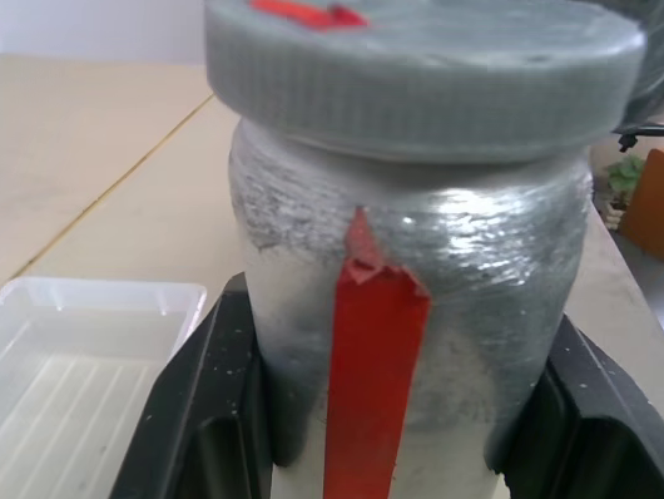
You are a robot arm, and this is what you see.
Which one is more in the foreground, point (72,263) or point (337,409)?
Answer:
Point (337,409).
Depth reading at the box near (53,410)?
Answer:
~22.4 cm.
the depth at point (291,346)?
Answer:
~6.2 cm.
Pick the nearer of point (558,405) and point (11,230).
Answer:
Point (558,405).
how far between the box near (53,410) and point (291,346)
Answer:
~21.4 cm.
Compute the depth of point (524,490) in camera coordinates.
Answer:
~7.1 cm.
